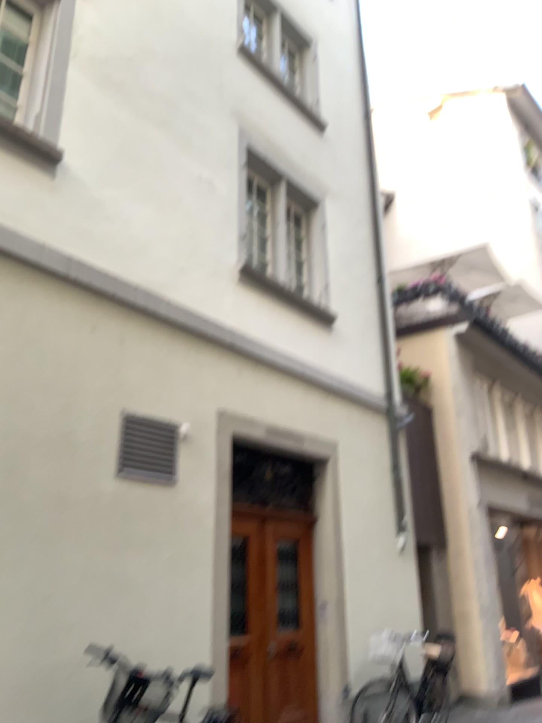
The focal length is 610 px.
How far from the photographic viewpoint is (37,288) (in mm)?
4270

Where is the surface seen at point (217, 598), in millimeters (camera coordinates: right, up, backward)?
(-446, -1947, -4969)

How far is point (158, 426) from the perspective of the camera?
489cm

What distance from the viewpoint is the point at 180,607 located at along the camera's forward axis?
466cm

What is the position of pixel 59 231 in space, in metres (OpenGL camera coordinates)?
(-1.58, 0.95, -4.54)

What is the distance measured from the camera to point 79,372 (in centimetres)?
440

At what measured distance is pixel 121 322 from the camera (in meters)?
4.83

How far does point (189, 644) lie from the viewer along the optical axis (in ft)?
15.3

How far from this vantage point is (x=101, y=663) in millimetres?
3945

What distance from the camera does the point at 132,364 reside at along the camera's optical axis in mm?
4824

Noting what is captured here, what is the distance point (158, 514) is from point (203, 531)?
1.65 feet

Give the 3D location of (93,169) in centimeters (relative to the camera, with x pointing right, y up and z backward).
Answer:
(-145, 154, -496)

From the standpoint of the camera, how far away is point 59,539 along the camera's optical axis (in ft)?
13.0

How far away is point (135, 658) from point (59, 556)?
94 cm
